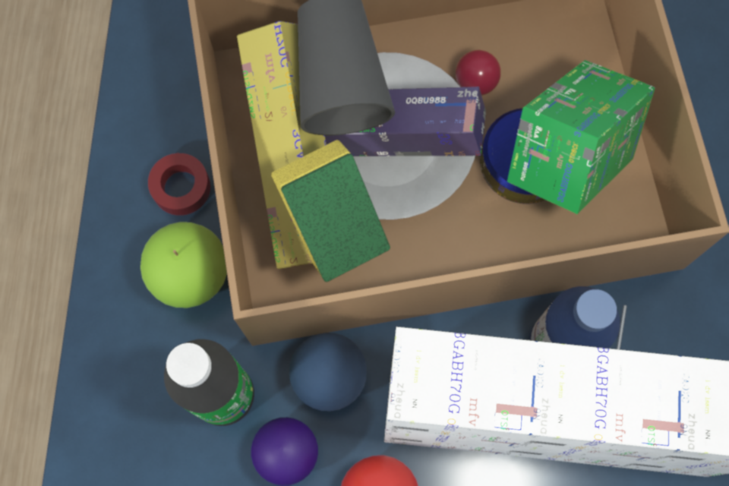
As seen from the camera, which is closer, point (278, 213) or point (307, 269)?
point (278, 213)

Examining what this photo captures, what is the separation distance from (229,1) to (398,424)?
16.39 inches

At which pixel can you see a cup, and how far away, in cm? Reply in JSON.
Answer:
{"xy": [339, 70], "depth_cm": 77.4}

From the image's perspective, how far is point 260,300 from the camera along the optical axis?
885 millimetres

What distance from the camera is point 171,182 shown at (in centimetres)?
92.0

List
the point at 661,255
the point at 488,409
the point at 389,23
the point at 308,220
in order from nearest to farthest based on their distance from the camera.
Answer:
the point at 488,409, the point at 308,220, the point at 661,255, the point at 389,23

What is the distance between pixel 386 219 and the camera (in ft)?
2.968

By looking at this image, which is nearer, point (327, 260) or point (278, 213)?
point (327, 260)

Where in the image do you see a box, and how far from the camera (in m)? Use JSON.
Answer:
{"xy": [579, 135], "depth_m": 0.754}

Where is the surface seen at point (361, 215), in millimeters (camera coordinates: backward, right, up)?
(-766, -2, 22)

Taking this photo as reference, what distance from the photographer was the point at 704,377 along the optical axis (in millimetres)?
666

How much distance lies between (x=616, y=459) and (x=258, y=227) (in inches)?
14.78

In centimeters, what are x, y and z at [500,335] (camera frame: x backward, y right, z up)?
(-87.7, 12.3, -8.3)

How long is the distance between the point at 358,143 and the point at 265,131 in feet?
0.277

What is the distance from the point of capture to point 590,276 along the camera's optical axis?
84.7 cm

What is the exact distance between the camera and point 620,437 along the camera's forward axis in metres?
0.656

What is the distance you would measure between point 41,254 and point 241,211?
87.4cm

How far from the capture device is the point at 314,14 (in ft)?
2.604

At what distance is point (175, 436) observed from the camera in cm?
85.5
